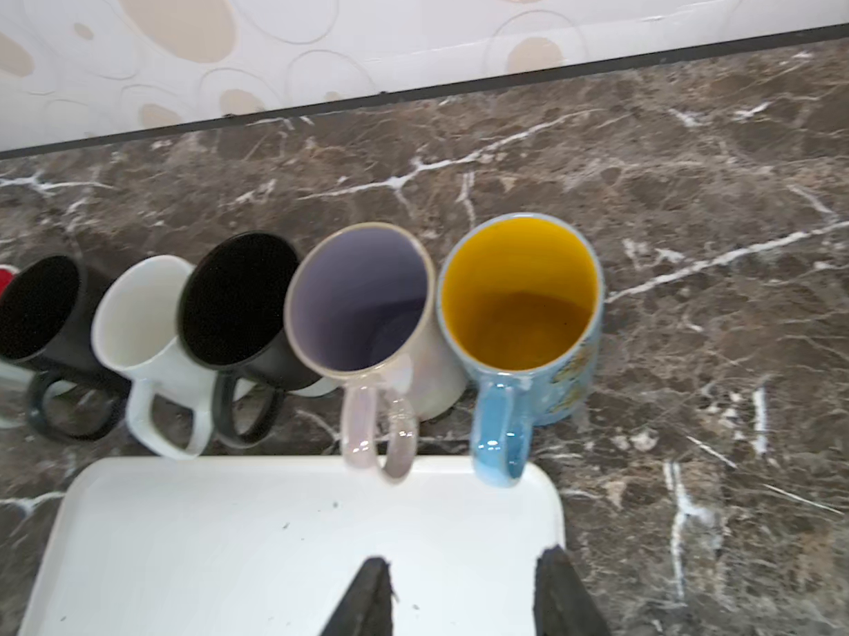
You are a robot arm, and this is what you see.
Prompt: To push the lavender mug located at (361, 297) toward the white mug located at (142, 315), should I put my hand on the left or right side of the lavender mug located at (361, 297), as seen from the camera?
Response: right

Prompt: If someone pokes the left side of the lavender mug located at (361, 297) from the camera's perspective, does it slide farther or closer with respect to the white mug located at (142, 315)?
Response: farther

